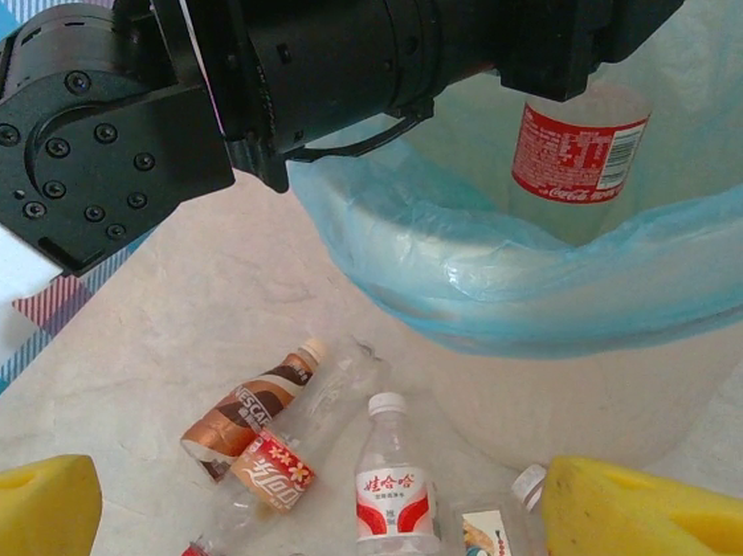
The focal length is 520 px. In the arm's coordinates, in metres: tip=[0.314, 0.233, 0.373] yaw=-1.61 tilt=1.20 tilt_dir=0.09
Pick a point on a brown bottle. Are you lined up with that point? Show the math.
Brown bottle: at (250, 408)
Going straight down, the gripper lands: below the picture
Offset right in the picture ~ -0.161 m
Offset up in the picture ~ 0.195 m
Picture right, in the arm's axes = (cos(yaw), sin(yaw)) = (cos(-1.61), sin(-1.61)) = (-0.039, -0.999)
Picture up, in the arm's axes = (-sin(yaw), cos(yaw)) = (0.999, -0.039)
Move = offset right * picture right + offset up * picture up = -0.161 * (-0.039, -0.999) + 0.195 * (0.999, -0.039) = (0.201, 0.153) m
New position = tip + move = (0.314, 0.233) + (0.201, 0.153) = (0.515, 0.386) m
Length of the move = sqrt(0.201**2 + 0.153**2) = 0.253 m
Lined up (within 0.02 m)? 0.253 >= 0.02, so no
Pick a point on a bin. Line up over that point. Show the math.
Bin: at (518, 286)
Going straight down, the gripper lands: below the picture
Offset right in the picture ~ 0.054 m
Offset up in the picture ~ 0.089 m
Picture right, in the arm's axes = (cos(yaw), sin(yaw)) = (cos(-1.61), sin(-1.61)) = (-0.039, -0.999)
Picture up, in the arm's axes = (-sin(yaw), cos(yaw)) = (0.999, -0.039)
Move = offset right * picture right + offset up * picture up = 0.054 * (-0.039, -0.999) + 0.089 * (0.999, -0.039) = (0.087, -0.057) m
New position = tip + move = (0.314, 0.233) + (0.087, -0.057) = (0.401, 0.176) m
Length of the move = sqrt(0.087**2 + (-0.057)**2) = 0.104 m
Lined up before moving (within 0.02 m)? 0.104 >= 0.02, so no
